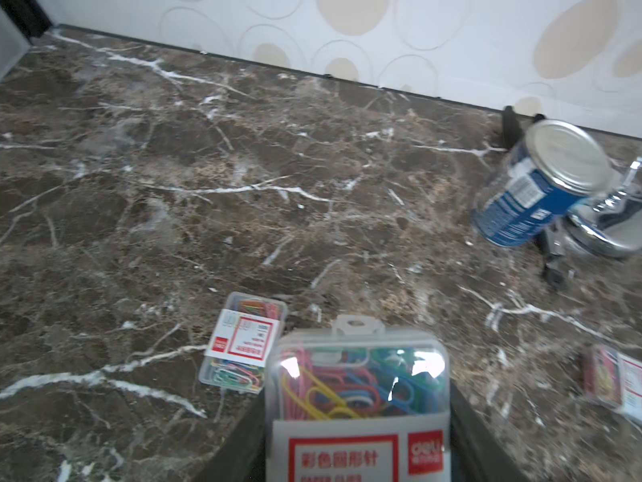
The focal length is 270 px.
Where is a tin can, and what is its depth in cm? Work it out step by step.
Pixel: (555, 168)
Edges: (512, 148), (558, 216)
Apparent size = √((558 - 512)² + (216 - 148)²) = 82 px
Real size ≈ 7.8 cm
Distance = focal length · real size / apparent size = 270 · 7.8 / 82 = 25.7 cm
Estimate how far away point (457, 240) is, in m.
0.329
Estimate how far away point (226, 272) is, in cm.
26.6
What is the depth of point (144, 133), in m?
0.317
